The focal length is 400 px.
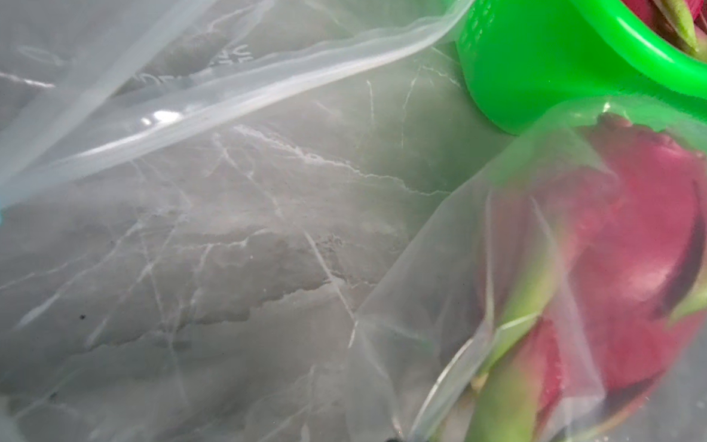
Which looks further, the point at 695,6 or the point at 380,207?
the point at 695,6

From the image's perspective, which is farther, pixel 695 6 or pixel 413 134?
pixel 695 6

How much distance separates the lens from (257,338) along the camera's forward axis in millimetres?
143

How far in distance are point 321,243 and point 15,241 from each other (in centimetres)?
9.0

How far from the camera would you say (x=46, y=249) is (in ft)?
0.437

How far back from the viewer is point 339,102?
19.6 cm

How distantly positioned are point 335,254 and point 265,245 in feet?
0.089

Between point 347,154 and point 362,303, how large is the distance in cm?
6.5

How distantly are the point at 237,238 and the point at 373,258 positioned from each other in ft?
0.176

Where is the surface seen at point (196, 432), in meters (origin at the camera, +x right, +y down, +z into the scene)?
(-0.046, 0.060, 0.127)

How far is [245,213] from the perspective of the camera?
0.521ft

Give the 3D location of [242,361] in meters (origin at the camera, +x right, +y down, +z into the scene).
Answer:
(-0.035, 0.044, 0.139)

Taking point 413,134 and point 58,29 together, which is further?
point 413,134

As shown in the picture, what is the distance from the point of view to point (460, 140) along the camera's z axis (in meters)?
0.219

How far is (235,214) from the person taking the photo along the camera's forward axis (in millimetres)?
157

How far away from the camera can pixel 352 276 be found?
164 millimetres

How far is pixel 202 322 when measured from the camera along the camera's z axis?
0.139m

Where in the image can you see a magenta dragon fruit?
(622,273)
